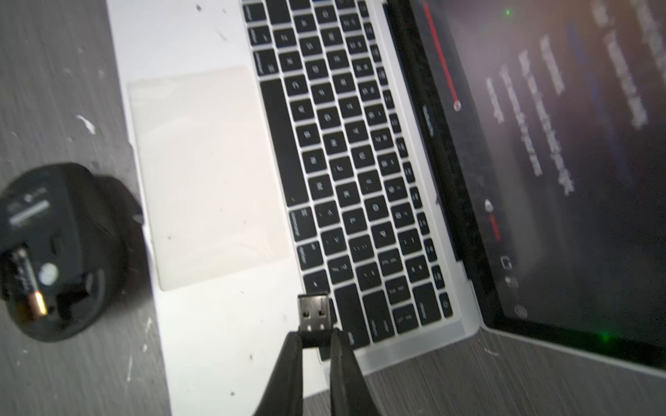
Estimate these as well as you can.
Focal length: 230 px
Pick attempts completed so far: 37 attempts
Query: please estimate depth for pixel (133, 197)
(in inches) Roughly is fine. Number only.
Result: 6
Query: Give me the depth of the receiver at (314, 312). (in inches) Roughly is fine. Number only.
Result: 4
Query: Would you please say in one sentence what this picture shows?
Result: An open laptop and a black mouse rest on a dark grey surface, while a dark gripper holds a small USB plug over the laptop's keyboard.
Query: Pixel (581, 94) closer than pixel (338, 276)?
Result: Yes
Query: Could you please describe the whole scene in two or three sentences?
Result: A silver laptop with black keys lies open on a dark grey, wood-grained surface, its screen lit with blurry pale text and red lines. A black mouse sits to the left with a battery visible in an open compartment. At the bottom, dark gripper fingers hold a small USB plug over the edge of the keyboard.
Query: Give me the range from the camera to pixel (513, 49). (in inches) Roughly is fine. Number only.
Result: 5
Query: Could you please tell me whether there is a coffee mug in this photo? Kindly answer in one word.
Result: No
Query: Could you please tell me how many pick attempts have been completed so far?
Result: 37 attempts
